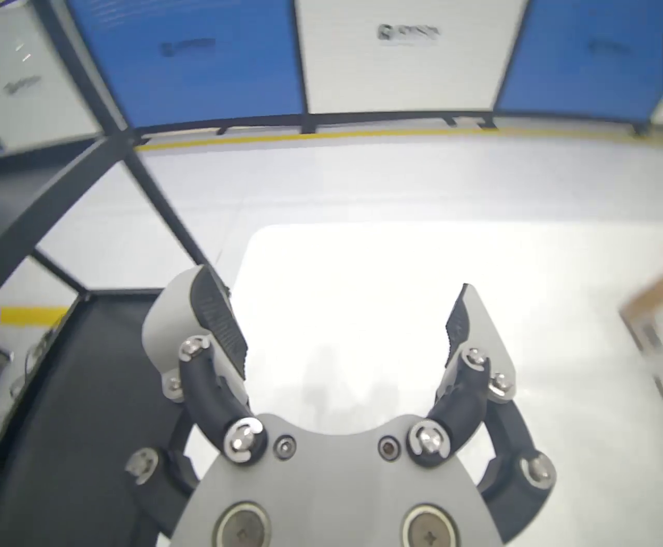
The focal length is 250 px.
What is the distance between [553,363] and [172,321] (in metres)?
0.28

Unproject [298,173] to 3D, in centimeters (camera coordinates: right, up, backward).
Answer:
(-26.7, 67.7, -165.6)

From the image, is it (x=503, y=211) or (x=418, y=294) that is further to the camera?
(x=503, y=211)

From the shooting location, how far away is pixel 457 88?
6.072ft

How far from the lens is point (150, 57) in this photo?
5.389ft

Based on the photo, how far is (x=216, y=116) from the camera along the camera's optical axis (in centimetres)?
199.1

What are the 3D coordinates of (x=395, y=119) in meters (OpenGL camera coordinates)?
(0.487, 1.313, -2.071)

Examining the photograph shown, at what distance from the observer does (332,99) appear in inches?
75.43

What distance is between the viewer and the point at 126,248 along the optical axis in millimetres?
1237

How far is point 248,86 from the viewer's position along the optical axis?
6.002ft

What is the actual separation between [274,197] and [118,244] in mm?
876

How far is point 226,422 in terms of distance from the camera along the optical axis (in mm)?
63

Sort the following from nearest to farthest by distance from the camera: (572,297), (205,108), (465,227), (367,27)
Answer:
(572,297), (465,227), (367,27), (205,108)

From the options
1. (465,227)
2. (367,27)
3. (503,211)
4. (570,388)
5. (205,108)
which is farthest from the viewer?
(205,108)

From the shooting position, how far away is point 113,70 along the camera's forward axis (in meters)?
1.68

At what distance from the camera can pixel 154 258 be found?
1188 mm

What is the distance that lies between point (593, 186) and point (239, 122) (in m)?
2.66

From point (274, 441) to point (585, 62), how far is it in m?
2.98

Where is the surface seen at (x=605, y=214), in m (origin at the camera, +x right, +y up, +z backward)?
(1.558, 0.347, -1.321)

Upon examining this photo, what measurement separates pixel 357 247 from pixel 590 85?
9.557ft

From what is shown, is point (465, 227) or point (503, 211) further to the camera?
point (503, 211)

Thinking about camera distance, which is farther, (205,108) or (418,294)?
(205,108)

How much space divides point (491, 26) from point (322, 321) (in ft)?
7.90
